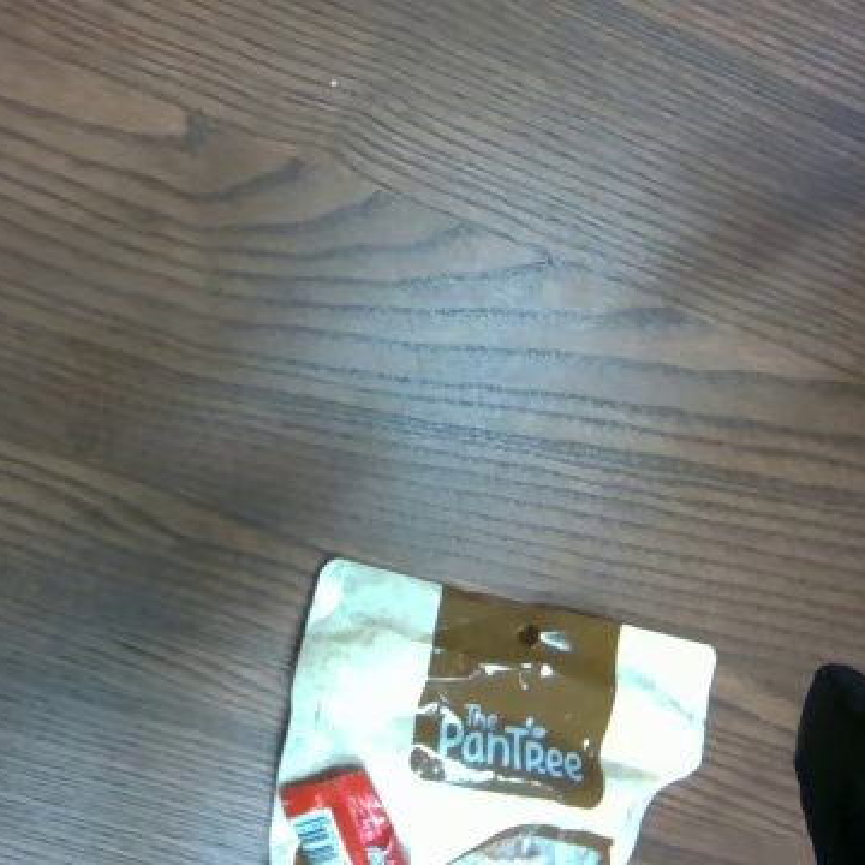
camera to the barcode distance pls
Answer:
264 millimeters.
From the wrist camera, does the barcode show up left or right of the gripper?
Answer:
Left.
